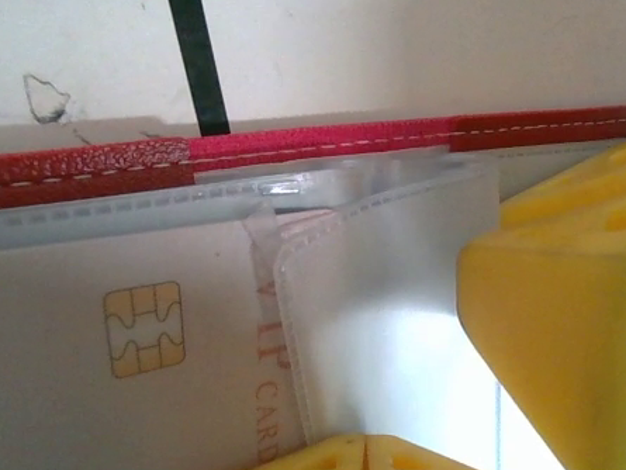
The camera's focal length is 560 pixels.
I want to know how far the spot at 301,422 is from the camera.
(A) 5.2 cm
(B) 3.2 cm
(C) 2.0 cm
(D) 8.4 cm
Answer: (D)
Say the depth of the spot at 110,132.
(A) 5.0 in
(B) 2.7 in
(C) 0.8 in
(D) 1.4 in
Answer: (B)
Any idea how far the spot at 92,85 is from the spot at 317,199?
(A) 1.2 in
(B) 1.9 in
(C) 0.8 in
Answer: (A)
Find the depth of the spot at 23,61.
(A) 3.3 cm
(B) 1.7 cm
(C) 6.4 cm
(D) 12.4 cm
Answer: (C)
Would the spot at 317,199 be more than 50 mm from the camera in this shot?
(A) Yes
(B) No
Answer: (A)
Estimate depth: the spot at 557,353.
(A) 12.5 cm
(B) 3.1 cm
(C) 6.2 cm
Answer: (C)
